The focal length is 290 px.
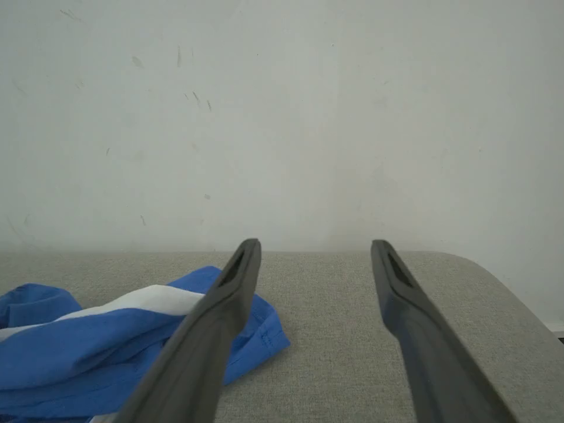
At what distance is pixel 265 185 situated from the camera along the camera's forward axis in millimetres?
510

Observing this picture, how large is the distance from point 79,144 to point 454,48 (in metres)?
0.60

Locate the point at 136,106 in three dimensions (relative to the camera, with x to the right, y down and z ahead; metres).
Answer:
(-0.220, -0.161, 0.465)

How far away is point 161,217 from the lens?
55.5 cm

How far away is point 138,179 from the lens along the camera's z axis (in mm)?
523

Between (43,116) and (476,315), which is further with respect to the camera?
(43,116)

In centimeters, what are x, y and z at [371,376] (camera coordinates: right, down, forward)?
(7.4, 13.8, 23.4)

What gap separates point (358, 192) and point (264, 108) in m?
0.21

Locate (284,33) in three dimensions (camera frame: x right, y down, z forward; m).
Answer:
(0.004, -0.250, 0.404)

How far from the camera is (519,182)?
45.7cm

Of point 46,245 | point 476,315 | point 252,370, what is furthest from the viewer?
point 46,245

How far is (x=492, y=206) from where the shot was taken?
482 mm

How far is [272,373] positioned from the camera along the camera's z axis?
241 mm

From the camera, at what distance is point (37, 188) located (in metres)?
0.55

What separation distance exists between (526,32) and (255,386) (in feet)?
1.85

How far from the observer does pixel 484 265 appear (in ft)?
1.75

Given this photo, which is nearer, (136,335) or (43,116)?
(136,335)

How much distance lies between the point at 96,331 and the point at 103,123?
38.5 centimetres

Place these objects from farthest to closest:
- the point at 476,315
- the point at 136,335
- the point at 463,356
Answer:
1. the point at 476,315
2. the point at 136,335
3. the point at 463,356

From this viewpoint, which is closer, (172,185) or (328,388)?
(328,388)

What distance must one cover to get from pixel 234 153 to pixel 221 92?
0.09 meters

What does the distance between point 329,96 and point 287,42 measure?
0.09 meters

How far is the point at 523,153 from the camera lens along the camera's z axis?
436mm
